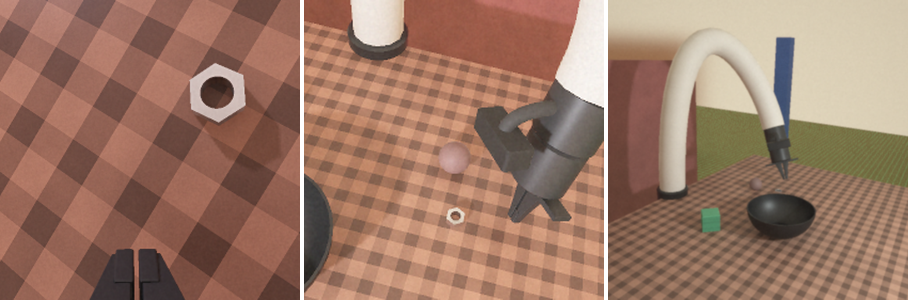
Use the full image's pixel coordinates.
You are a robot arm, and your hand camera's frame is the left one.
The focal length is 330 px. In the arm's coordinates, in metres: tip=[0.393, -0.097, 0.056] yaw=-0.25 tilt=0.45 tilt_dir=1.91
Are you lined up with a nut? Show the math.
Nut: pixel (217, 78)
Spot straight below the gripper: (151, 245)
Gap right in the image ~ 0.027 m
Gap up in the image ~ 0.063 m
Image right, in the arm's axes = (cos(yaw), sin(yaw)) = (cos(-0.25), sin(-0.25)) = (0.969, -0.247)
Image up, in the arm's axes = (-sin(yaw), cos(yaw)) = (0.247, 0.969)
Move = gap right * image right + gap up * image up = 0.027 * (0.969, -0.247) + 0.063 * (0.247, 0.969) = (0.042, 0.054) m
Goal = tip + move = (0.393, -0.097) + (0.042, 0.054) = (0.435, -0.043) m
Distance to move = sqrt(0.042**2 + 0.054**2) = 0.068 m
Lined up (within 0.02 m)? 0.068 >= 0.02, so no
